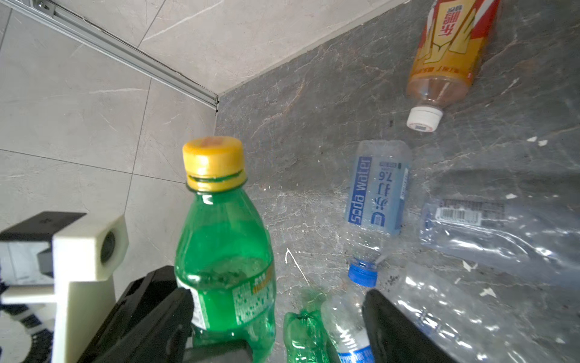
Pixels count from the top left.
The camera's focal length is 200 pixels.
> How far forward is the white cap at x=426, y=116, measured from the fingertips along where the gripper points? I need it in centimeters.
The approach-axis offset between the TCP and the white cap at x=426, y=116 is 16.3 cm.
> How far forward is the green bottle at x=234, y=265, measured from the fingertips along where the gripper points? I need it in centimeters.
The approach-axis offset between the TCP and the green bottle at x=234, y=265 is 1.6 cm.
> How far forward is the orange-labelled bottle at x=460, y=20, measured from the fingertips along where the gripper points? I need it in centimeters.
The approach-axis offset between the TCP and the orange-labelled bottle at x=460, y=20 is 18.0 cm.
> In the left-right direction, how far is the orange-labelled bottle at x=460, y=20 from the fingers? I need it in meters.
Measured sideways from the fingers, the position of the orange-labelled bottle at x=460, y=20 is 0.182 m right.
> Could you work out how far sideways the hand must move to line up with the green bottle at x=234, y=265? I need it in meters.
The left-right offset of the green bottle at x=234, y=265 with respect to the end effector is 0.021 m left.
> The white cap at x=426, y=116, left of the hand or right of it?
In the photo, the white cap at x=426, y=116 is found to the right of the gripper.
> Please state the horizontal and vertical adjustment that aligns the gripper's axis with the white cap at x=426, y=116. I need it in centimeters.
The sideways and vertical offset from the gripper's axis to the white cap at x=426, y=116 is 16.4 cm right and 4.8 cm up.
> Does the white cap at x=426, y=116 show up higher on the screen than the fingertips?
Yes.
